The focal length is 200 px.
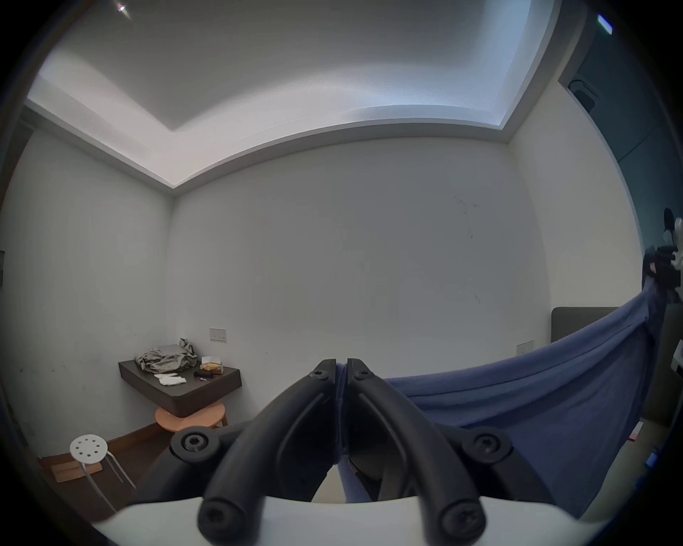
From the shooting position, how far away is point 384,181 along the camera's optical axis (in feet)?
4.028

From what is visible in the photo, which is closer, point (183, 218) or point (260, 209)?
point (260, 209)

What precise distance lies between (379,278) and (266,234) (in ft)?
2.670

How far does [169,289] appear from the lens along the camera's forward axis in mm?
1448

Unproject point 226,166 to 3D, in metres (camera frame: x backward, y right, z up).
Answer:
(-1.355, -0.967, 0.901)

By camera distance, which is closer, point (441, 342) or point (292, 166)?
point (441, 342)

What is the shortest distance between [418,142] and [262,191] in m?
1.224

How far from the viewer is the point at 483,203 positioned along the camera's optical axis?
3.613 feet

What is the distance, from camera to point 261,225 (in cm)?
133.9

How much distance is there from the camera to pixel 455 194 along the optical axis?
1142 mm

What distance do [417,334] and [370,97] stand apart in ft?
5.810

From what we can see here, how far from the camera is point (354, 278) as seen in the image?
1192 mm

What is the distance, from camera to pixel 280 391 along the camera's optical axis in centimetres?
118.7

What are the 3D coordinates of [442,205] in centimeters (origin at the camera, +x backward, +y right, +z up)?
(-115.0, 64.5, 43.6)

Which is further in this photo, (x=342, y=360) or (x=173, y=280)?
(x=173, y=280)

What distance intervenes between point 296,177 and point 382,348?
1.295m

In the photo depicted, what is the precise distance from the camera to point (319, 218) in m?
1.272

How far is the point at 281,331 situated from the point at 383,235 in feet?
2.886

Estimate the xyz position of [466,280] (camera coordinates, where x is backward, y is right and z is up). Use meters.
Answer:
(-1.076, 0.755, -0.044)

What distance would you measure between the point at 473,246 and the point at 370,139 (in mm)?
1043

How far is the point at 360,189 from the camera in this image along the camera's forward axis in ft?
4.094
